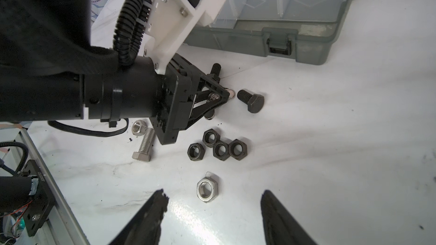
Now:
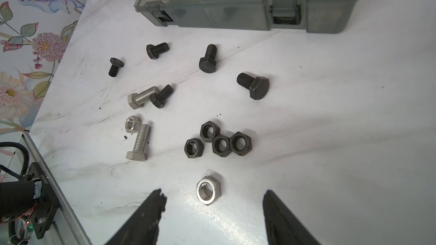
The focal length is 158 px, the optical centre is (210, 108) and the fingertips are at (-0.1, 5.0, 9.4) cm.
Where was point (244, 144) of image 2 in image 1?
[241, 150]
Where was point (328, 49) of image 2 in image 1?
[312, 76]
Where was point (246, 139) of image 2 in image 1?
[243, 145]
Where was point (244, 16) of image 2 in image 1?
[246, 43]
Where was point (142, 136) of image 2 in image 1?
[147, 138]
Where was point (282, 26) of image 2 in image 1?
[276, 55]
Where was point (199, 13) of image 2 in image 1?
[208, 37]
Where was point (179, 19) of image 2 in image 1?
[189, 39]
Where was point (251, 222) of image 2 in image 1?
[243, 218]
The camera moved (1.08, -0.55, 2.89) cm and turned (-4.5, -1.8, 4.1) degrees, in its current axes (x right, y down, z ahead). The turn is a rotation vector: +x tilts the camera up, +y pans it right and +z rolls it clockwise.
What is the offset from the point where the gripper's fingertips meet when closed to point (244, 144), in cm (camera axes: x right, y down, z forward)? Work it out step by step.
In image 1: (241, 150)
Lens distortion: small
With the camera's turn undone = (241, 150) rotated by (4.5, 1.8, -4.1) degrees = (248, 135)
Disparity in y = 135 − 144 = -9 px, too small to triangulate
Estimated depth ≈ 16.8 cm
Right of the camera ≈ 3.6 cm
Down from the camera ≈ 3.6 cm
From the fingertips = (right, down, depth) − fingertips = (3.6, 3.6, 16.8) − (-0.1, 5.0, 9.4) = (3.7, -1.4, 7.4) cm
Between the fingers? no
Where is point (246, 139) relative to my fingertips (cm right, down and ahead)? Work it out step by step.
In image 1: (243, 145)
Lens distortion: small
With the camera's turn undone = (243, 145) rotated by (4.5, 1.8, -4.1) degrees = (250, 130)
Disparity in y = 130 − 139 = -9 px, too small to triangulate
Estimated depth ≈ 15.8 cm
Right of the camera ≈ 3.6 cm
Down from the camera ≈ 2.9 cm
From the fingertips = (right, down, depth) − fingertips = (3.6, 2.9, 15.8) − (-0.1, 5.0, 9.4) = (3.7, -2.1, 6.4) cm
Between the fingers? no
